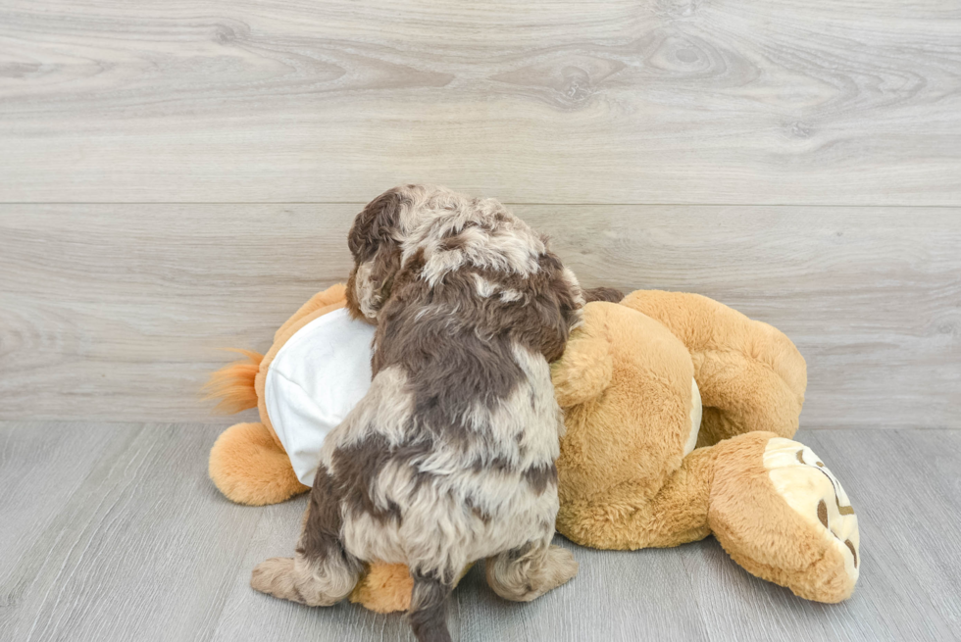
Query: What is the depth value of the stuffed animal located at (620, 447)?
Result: 65.3 cm
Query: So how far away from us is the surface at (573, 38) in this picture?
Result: 71.4 cm
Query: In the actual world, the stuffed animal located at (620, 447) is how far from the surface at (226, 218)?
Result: 36.7 cm
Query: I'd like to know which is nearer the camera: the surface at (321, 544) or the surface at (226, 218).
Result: the surface at (321, 544)
